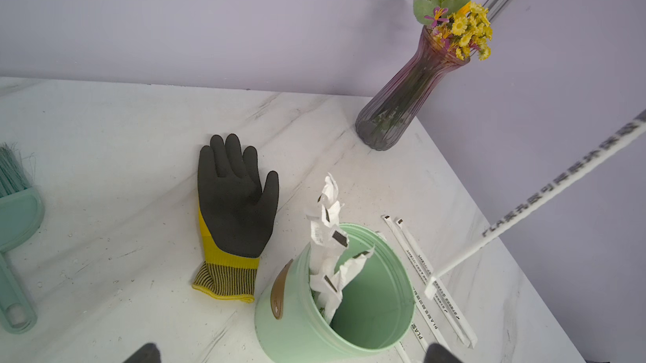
Ranked by vertical place in the image, with rank 1 nearest the top edge, which of the black-and-yellow glove at (237, 207) or the mint-green cup at (298, 338) has the lower-numbered rank?
the black-and-yellow glove
If the camera were focused on the mint-green cup at (298, 338), would switching to the black-and-yellow glove at (237, 207) mean focusing farther away?
yes
A graduated filter darkens the photo progressively toward its top edge. Which of the black-and-yellow glove at (237, 207) or the mint-green cup at (298, 338) gets darkened more?
the black-and-yellow glove
Which statement about distance from the camera is false: the black-and-yellow glove at (237, 207) is nearer or the mint-green cup at (298, 338) is nearer?
the black-and-yellow glove is nearer
Suppose the picture were reflected as in a mirror. Where would the black-and-yellow glove at (237, 207) sit relative to the gripper, left or right?
right
